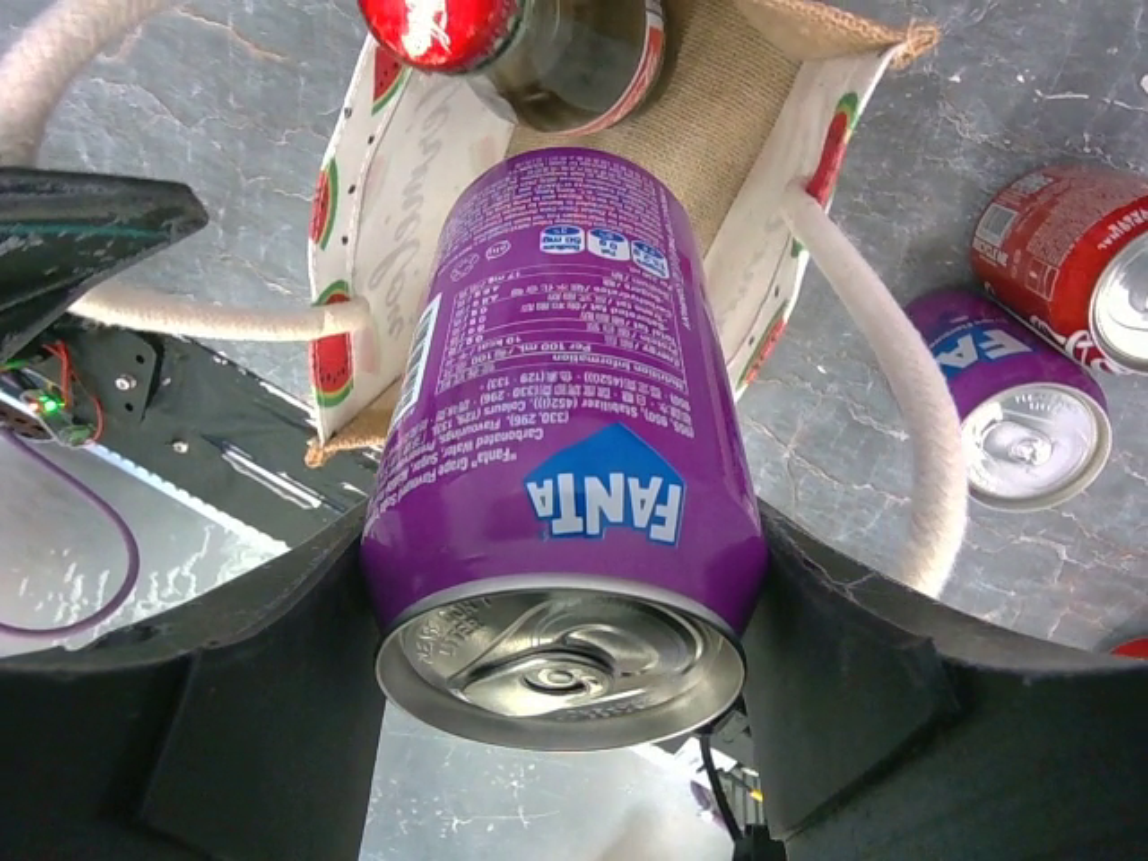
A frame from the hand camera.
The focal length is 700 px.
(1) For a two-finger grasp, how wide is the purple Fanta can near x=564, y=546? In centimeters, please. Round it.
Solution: ~6 cm
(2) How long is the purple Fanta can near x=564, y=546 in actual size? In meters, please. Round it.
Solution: ~0.12 m
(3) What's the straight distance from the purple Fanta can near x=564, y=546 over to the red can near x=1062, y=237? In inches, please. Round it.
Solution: ~10 in
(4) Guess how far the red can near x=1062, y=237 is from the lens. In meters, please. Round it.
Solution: ~0.25 m
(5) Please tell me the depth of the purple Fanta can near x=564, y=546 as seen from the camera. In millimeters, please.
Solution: ~89 mm
